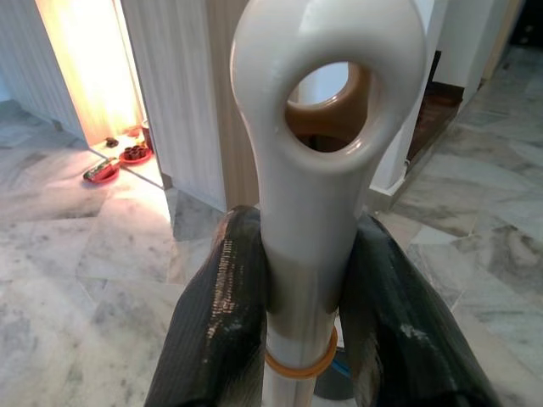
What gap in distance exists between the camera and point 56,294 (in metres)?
1.04

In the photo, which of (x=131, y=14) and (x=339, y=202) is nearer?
(x=339, y=202)

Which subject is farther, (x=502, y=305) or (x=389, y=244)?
(x=502, y=305)

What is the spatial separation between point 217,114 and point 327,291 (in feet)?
3.37

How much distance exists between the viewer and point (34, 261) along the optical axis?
114.6 cm

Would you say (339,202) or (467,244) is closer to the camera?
(339,202)

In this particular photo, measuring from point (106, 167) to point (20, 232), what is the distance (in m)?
0.43

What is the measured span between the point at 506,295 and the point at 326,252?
47.59 inches

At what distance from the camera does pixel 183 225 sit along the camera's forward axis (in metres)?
1.29

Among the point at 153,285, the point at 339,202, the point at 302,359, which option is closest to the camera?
the point at 339,202

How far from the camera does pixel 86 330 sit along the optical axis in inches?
37.21

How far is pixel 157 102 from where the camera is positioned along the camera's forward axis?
1.21 metres

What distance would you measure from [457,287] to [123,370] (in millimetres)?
975

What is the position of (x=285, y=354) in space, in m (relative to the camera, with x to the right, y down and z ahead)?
(0.003, 0.043, 0.099)

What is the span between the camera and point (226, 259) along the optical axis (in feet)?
0.23

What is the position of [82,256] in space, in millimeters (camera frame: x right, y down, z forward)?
(-659, 180, 1164)

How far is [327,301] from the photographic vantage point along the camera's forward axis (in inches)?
3.25

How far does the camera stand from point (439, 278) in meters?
1.09

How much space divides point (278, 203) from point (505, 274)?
1.29m

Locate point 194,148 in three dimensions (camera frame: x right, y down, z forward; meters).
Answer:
(-0.286, -0.191, 1.204)

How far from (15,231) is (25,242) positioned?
87 mm

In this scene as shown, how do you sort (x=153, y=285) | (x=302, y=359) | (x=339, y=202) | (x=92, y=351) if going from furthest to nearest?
1. (x=153, y=285)
2. (x=92, y=351)
3. (x=302, y=359)
4. (x=339, y=202)

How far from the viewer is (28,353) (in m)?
0.90
